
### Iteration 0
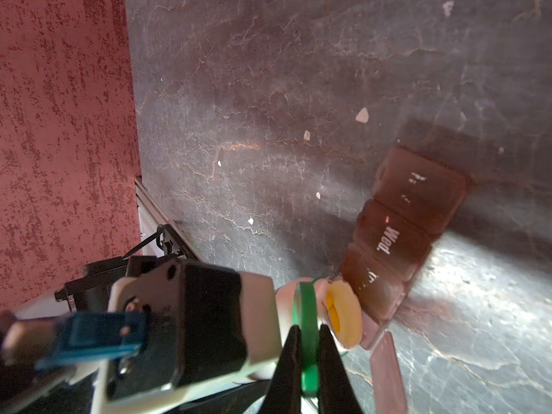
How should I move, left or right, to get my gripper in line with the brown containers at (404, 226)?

Right


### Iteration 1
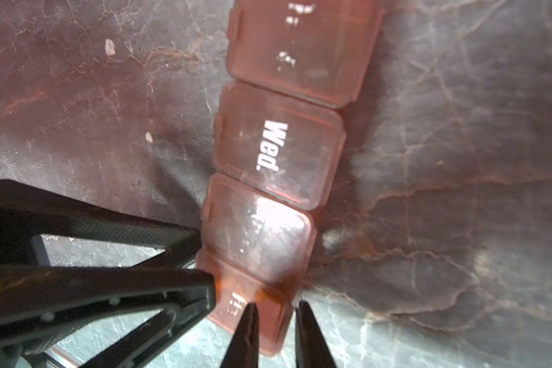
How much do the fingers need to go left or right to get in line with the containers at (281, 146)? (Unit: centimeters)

0.3 centimetres right

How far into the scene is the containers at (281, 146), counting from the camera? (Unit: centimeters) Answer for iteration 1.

Around 8.0 centimetres

